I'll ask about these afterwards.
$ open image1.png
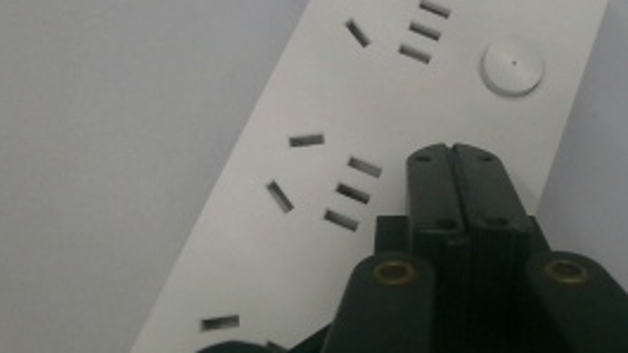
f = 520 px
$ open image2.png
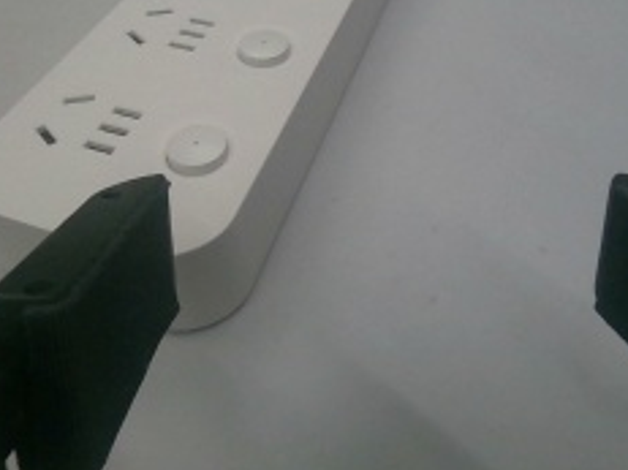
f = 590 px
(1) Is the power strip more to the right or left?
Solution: left
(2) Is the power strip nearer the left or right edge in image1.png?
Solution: right
